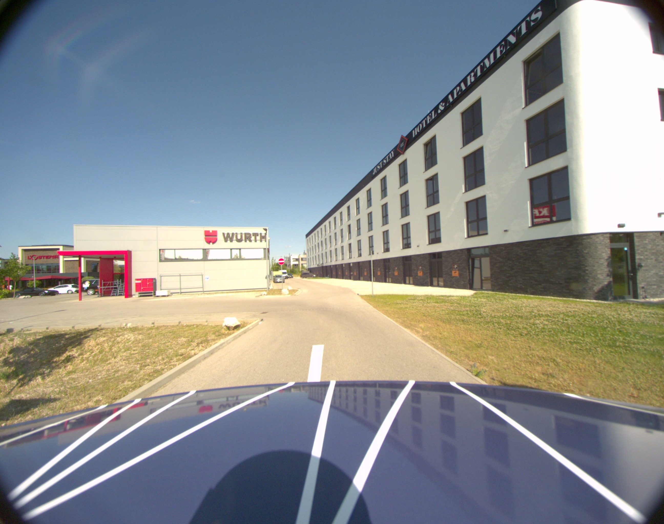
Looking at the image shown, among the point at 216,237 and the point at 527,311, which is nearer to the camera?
the point at 527,311

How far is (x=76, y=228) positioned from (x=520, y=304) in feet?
108

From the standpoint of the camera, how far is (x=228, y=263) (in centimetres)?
2379

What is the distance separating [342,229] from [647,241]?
117 ft

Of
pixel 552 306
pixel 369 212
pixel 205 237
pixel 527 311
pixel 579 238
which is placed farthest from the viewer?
pixel 369 212

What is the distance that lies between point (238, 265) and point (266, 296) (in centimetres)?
835

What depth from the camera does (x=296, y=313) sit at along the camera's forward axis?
11.3m

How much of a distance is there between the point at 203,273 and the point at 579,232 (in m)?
27.2

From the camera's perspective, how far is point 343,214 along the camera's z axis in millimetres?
41765

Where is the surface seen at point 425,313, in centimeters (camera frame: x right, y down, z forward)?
(352, 186, 895)

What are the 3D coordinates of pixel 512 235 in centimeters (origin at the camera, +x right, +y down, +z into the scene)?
(1005, -164, 1306)

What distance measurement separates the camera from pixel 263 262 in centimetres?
2473

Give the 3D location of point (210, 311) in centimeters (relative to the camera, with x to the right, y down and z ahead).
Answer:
(-686, 261, 1303)

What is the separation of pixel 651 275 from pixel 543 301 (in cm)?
414

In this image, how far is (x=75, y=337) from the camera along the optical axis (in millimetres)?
8498

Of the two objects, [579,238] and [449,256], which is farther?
[449,256]

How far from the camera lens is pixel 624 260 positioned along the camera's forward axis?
1019 centimetres

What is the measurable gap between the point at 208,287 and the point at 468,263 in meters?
23.1

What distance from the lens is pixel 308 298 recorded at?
16409 millimetres

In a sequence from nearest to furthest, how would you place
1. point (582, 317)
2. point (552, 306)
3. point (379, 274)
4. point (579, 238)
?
1. point (582, 317)
2. point (552, 306)
3. point (579, 238)
4. point (379, 274)

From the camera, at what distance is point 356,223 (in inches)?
1420

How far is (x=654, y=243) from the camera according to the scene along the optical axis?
394 inches

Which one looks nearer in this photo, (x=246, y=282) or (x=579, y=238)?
(x=579, y=238)
